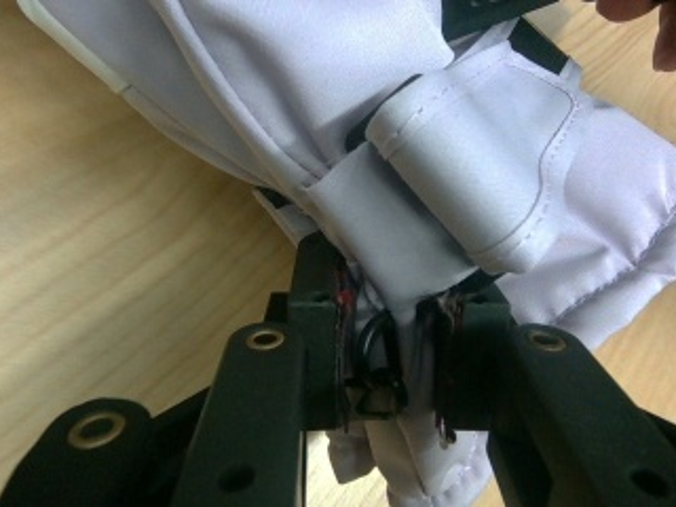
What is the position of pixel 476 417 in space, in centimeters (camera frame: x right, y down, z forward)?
(2.4, 2.9, 8.1)

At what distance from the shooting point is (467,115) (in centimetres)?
7.6

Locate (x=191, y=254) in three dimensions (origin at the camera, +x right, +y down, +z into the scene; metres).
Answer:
(-0.045, 0.000, 0.142)

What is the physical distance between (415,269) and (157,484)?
52mm

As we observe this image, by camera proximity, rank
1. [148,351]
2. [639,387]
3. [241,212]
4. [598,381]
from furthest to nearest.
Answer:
1. [639,387]
2. [241,212]
3. [148,351]
4. [598,381]

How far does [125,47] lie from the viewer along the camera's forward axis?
8.5 cm

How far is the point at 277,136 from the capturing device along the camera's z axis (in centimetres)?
8.4

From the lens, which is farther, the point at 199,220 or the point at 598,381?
the point at 199,220

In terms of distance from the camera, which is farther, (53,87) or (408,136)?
(53,87)

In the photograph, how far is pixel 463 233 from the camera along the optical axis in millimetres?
75

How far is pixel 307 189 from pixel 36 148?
10.0cm

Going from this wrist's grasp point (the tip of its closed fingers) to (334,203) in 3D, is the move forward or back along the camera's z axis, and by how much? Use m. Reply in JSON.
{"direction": "back", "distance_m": 0.033}

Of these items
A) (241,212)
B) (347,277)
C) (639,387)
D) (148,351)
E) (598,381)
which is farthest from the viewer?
(639,387)

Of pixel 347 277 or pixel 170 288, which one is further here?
pixel 170 288

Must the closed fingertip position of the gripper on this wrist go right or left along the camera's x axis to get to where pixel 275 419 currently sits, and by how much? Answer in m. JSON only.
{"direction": "left", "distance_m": 0.017}

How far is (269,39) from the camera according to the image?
0.250 feet

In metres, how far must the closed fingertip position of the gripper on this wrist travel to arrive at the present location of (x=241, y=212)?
0.059

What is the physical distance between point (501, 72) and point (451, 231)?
35 mm

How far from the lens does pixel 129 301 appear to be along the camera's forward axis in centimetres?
13.2

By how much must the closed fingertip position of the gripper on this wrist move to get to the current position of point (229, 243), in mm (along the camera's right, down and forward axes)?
(-44, -11, 33)

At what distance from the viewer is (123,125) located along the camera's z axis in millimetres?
145

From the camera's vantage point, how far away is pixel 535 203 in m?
0.074

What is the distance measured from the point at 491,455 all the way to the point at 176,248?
0.105 metres

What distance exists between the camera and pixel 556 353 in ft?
0.225

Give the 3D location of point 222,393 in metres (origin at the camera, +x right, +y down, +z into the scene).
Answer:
(-0.015, 0.018, 0.059)

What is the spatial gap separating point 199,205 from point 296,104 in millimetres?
77
